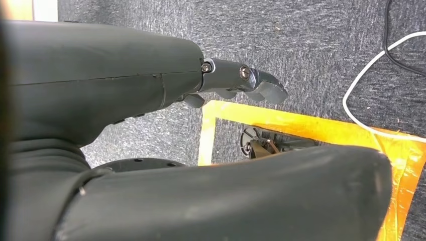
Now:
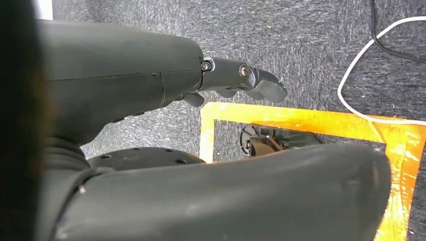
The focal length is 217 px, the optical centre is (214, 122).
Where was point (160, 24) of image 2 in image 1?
[166, 17]
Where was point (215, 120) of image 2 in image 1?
[216, 119]
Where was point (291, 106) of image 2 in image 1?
[294, 111]
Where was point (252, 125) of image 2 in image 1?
[253, 127]
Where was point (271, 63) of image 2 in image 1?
[277, 66]
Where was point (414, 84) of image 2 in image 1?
[421, 99]
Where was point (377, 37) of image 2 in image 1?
[388, 48]
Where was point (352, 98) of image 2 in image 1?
[357, 108]
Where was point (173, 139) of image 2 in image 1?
[173, 134]
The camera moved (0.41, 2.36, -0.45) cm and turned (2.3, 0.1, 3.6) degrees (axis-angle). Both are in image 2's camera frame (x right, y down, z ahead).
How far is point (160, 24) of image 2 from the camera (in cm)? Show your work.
Match in image 1: (166, 17)
Lens distortion: small
Without the rotation = (166, 17) rotated by (-2.3, -0.1, -3.6) degrees = (160, 31)
Disparity in y = 31 − 24 = 7 px, too small to triangulate
Depth by eye ≈ 83.5 cm
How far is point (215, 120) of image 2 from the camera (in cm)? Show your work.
Match in image 1: (216, 119)
Lens distortion: small
Without the rotation = (216, 119) rotated by (-2.3, -0.1, -3.6) degrees = (216, 128)
Disparity in y = 128 − 120 = 8 px, too small to triangulate
Depth by eye ≈ 75.6 cm
